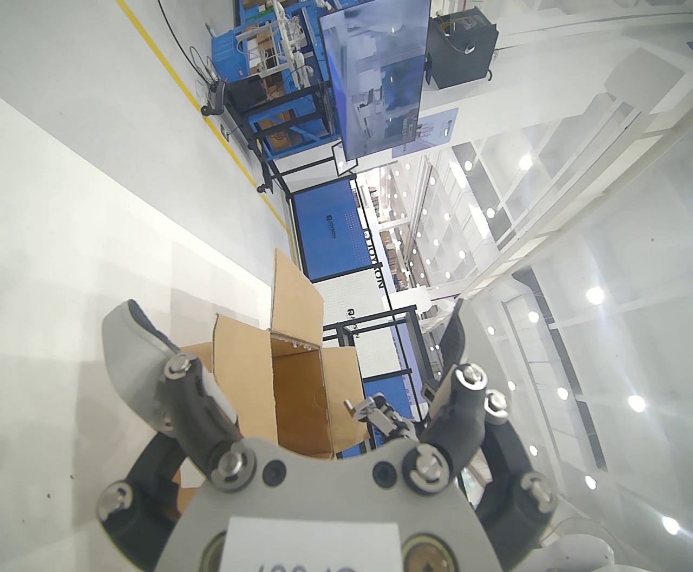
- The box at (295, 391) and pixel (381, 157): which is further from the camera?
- Pixel (381, 157)
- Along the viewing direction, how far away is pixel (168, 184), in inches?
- 55.2 inches
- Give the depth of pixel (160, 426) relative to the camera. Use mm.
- 80 millimeters
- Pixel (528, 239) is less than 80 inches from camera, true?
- No
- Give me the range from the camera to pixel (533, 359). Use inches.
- 193.9 inches
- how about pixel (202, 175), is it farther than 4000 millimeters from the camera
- No
